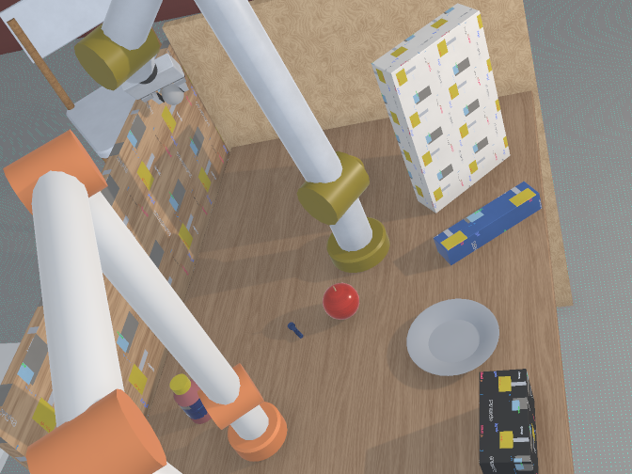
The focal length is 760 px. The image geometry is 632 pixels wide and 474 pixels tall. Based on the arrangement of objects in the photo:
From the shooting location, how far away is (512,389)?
1.00 meters

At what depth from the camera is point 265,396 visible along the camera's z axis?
123.3 centimetres

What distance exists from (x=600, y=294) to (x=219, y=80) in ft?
3.74

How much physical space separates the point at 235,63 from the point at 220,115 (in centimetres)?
57.5

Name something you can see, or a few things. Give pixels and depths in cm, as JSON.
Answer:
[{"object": "box", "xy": [444, 105], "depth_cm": 127.2}, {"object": "bottle", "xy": [189, 399], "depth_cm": 119.6}, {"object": "plate", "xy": [452, 337], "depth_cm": 118.3}]

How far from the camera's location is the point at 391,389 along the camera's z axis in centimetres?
116.0

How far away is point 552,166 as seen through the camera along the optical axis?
2385 millimetres

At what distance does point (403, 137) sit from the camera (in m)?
1.29

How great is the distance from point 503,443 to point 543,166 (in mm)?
879

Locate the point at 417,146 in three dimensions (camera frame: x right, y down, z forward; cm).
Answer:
(17.0, -15.3, 128.1)

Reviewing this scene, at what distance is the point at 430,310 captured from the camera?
3.997ft

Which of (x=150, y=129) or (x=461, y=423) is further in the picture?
(x=150, y=129)

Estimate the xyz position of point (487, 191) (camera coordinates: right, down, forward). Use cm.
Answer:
(31.3, -8.3, 138.1)

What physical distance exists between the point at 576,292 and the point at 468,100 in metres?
0.94

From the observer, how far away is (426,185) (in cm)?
134.2

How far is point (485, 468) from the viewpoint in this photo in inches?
37.45

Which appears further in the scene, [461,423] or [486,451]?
[461,423]

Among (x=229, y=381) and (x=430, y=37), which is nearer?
(x=229, y=381)
